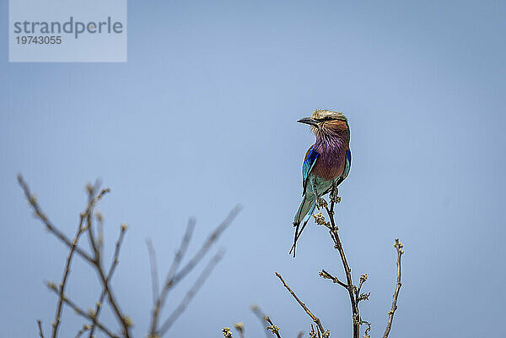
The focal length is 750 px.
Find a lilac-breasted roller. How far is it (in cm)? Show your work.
Position in the image: (322, 163)
Edges: (293, 256), (337, 112)
Apparent span = √((337 − 293)² + (256 − 112)²) = 151 px
Real span ≈ 32.0 cm
Depth = focal length × real span ÷ apparent span = 750 × 32.0 ÷ 151 = 158.9 cm
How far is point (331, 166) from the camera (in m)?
1.592
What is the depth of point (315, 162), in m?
1.600
